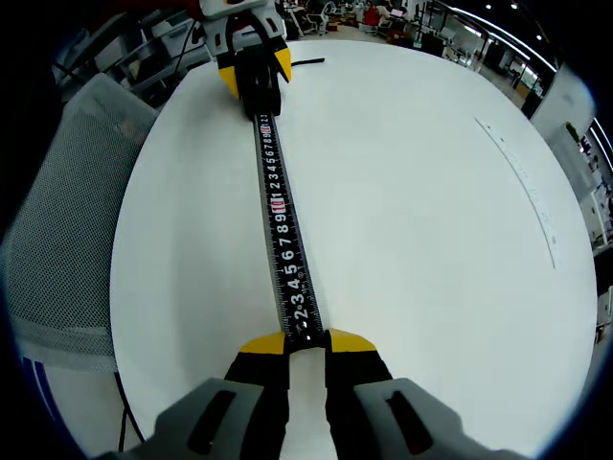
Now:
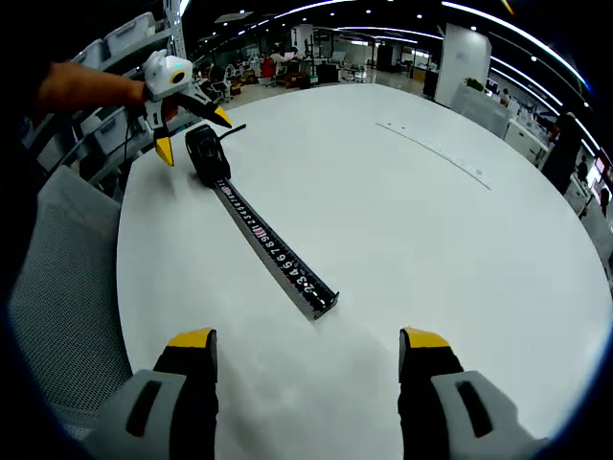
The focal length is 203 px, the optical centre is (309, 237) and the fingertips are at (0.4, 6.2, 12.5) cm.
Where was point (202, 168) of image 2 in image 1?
[249, 94]
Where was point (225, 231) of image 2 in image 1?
[246, 176]
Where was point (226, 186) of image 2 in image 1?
[268, 124]
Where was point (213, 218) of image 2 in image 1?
[241, 157]
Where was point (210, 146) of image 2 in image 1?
[260, 72]
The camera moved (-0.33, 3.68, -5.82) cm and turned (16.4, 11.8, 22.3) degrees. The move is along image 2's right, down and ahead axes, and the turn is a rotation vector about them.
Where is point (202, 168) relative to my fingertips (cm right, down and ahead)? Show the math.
Match in image 1: (249, 94)
Lens distortion: too large to triangulate
Estimated depth: about 25.0 cm
Right of the camera: about -15.3 cm
Down from the camera: about -10.0 cm
From the fingertips = (right, down, depth) - fingertips = (-15.3, -10.0, 25.0) - (0.4, 6.2, 12.5) = (-15.7, -16.2, 12.5) cm
Between the fingers? no
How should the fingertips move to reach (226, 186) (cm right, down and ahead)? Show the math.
Match in image 1: (268, 124)
Lens distortion: too large to triangulate
Estimated depth: about 25.9 cm
Right of the camera: about -11.5 cm
Down from the camera: about -7.1 cm
From the fingertips = (right, down, depth) - fingertips = (-11.5, -7.1, 25.9) - (0.4, 6.2, 12.5) = (-11.9, -13.3, 13.4) cm
Between the fingers? no
